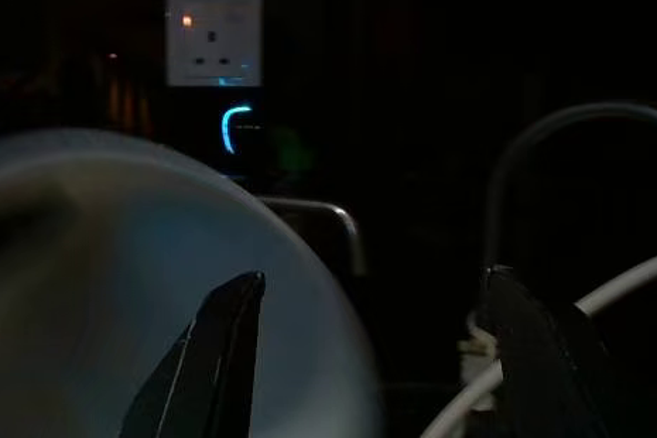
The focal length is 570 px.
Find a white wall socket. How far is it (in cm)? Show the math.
Position in the image: (214, 34)
Opposite edges: (167, 39), (260, 39)
Apparent size = 260 - 167 = 93 px
Real size ≈ 8.2 cm
Distance = focal length · real size / apparent size = 570 · 8.2 / 93 = 50.3 cm
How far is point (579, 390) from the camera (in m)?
0.07
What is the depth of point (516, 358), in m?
0.09
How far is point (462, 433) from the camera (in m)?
0.44
